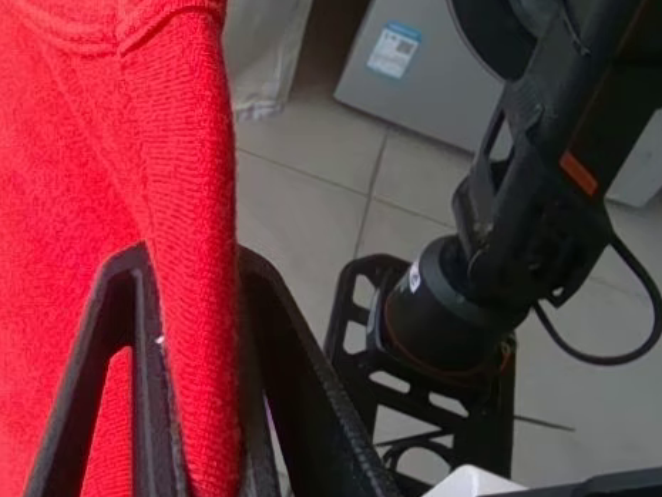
How far away from the viewer does the spot at pixel column 407, row 379 sit, in meters? Answer in JSON.
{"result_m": 0.73}

Depth reading at the spot at pixel column 338, row 27, in meters? Answer in JSON.
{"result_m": 1.74}

Estimate how far from the lens the spot at pixel column 434, row 368 is. Report lengths in meters. Answer in JSON.
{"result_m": 0.73}

Please give distance of the spot at pixel column 400, row 163 from the spot at pixel column 578, row 410. Report lengths in meters. Answer in JSON.
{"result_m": 0.52}

